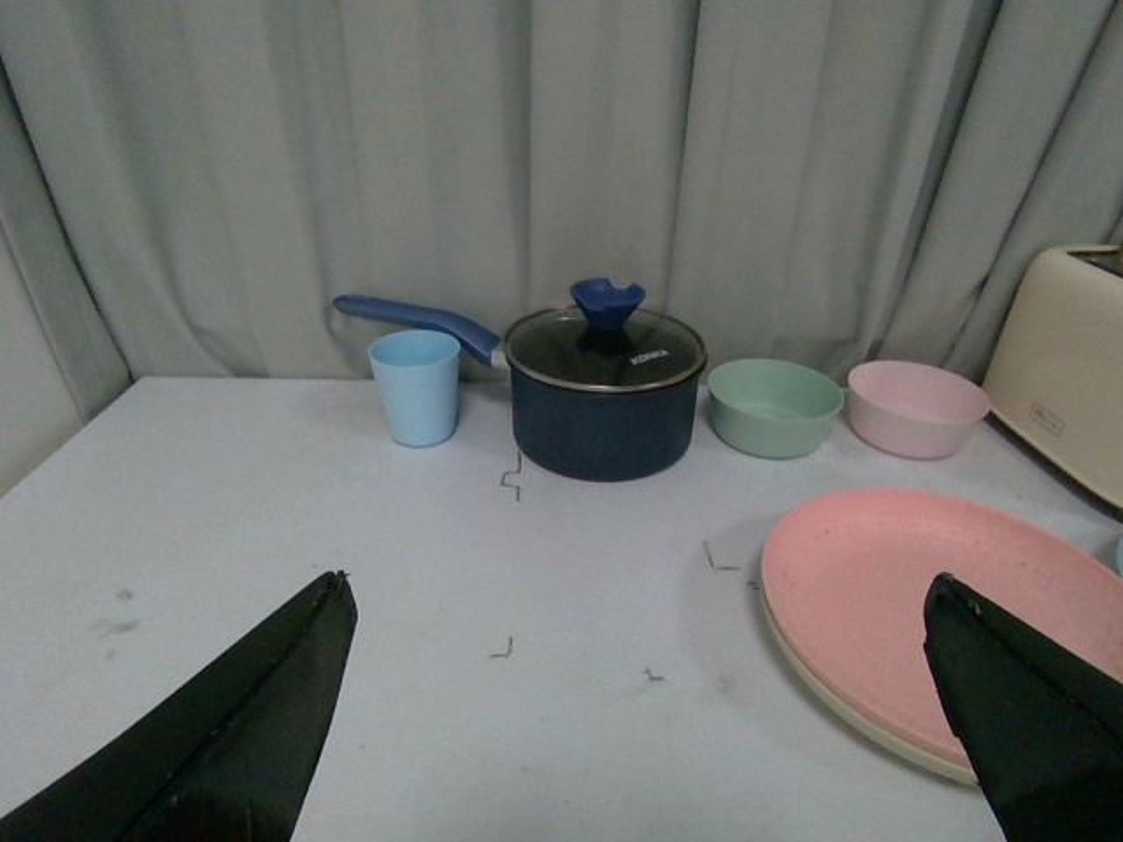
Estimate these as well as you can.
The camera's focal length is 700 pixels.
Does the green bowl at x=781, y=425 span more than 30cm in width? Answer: no
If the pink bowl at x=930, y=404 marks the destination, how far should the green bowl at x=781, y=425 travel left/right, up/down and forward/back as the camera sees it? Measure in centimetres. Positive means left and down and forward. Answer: (-17.1, -2.1, 8.7)
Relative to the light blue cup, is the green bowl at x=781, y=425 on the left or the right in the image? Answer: right
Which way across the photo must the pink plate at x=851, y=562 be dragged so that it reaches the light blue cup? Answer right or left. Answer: left
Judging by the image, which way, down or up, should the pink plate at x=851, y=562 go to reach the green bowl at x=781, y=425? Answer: up
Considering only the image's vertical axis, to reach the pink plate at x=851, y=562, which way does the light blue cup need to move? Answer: down
